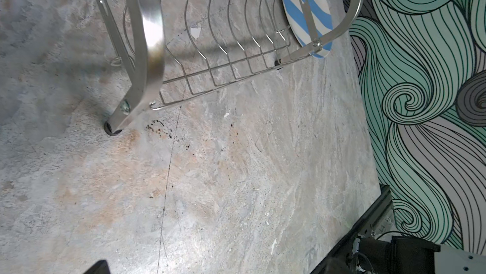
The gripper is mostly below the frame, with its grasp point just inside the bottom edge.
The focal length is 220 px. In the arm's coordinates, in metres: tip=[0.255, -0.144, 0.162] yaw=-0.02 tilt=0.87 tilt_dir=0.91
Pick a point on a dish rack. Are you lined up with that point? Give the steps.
Dish rack: at (194, 40)
Where the gripper would land if lowered straight down: (122, 223)
Gap right in the image ~ 0.075 m
Gap up in the image ~ 0.212 m
Image right, in the arm's axes = (cos(yaw), sin(yaw)) = (cos(-0.02), sin(-0.02)) = (1.000, -0.020)
Image up, in the arm's axes = (-sin(yaw), cos(yaw)) = (0.020, 1.000)
Move = gap right * image right + gap up * image up = 0.075 * (1.000, -0.020) + 0.212 * (0.020, 1.000) = (0.079, 0.210) m
Goal = tip + move = (0.255, -0.144) + (0.079, 0.210) = (0.334, 0.066) m
Distance to move = sqrt(0.079**2 + 0.210**2) = 0.224 m
Lined up (within 0.02 m)? 0.224 >= 0.02, so no
